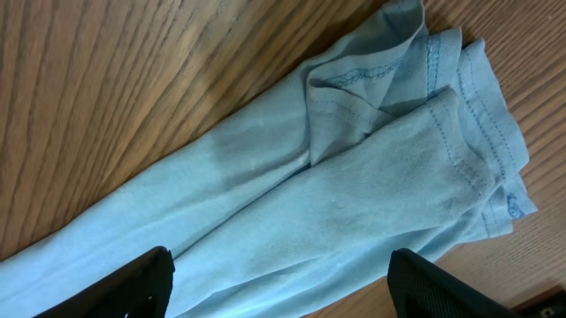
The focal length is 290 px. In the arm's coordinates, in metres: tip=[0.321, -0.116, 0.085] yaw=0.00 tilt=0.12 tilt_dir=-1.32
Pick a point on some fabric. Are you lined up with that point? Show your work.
Fabric: at (363, 166)
Going straight down, the gripper lands at: (276, 139)
Error right in the picture ≈ 0.051 m
Error up in the picture ≈ -0.013 m
Picture right, in the arm's axes = (cos(yaw), sin(yaw)) = (cos(0.00), sin(0.00)) = (1.000, 0.000)
Picture up, in the arm's axes = (-sin(yaw), cos(yaw)) = (0.000, 1.000)
Move = error right * picture right + error up * picture up = 0.051 * (1.000, 0.000) + (-0.013) * (0.000, 1.000) = (0.051, -0.013) m
Goal = tip + move = (0.321, -0.116) + (0.051, -0.013) = (0.372, -0.129) m
Length of the move = sqrt(0.051^2 + (-0.013)^2) = 0.053 m
Lined up (within 0.02 m)? 0.053 >= 0.02, so no
